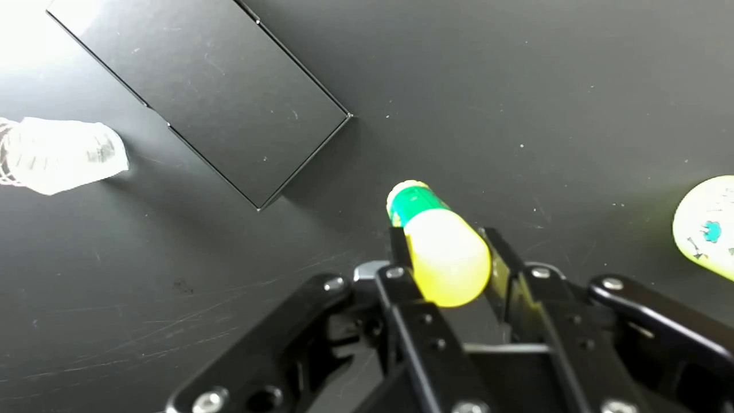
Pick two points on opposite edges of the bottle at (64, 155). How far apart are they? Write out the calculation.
Physical size ≈ 5.7 cm
Opposite edges: (64, 120), (64, 191)
Size in the image = 191 − 120 = 71 px
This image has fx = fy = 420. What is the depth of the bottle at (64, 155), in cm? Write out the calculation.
Distance from the camera = focal length × physical size / size in the image = 420 × 5.7 / 71 = 33.7 cm
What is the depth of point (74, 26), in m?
0.289
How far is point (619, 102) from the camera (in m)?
0.361
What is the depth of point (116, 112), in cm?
37.8
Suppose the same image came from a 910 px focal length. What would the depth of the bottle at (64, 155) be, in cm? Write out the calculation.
Distance from the camera = focal length × physical size / size in the image = 910 × 5.7 / 71 = 73.1 cm
